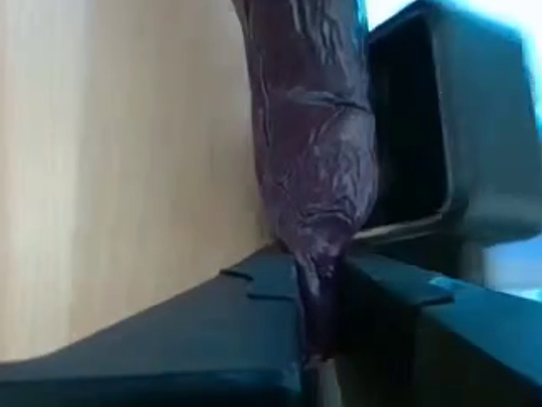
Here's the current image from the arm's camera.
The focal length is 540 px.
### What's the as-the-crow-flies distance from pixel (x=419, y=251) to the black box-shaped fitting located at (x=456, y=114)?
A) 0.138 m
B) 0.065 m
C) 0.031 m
C)

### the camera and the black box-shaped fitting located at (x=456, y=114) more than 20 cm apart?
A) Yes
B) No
B)

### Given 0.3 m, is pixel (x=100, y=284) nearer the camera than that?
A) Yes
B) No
A)

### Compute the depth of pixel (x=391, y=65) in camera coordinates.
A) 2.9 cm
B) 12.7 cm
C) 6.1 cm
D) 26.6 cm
B)

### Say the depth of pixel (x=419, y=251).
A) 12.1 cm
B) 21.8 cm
A)

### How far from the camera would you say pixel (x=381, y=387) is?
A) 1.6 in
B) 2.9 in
B)

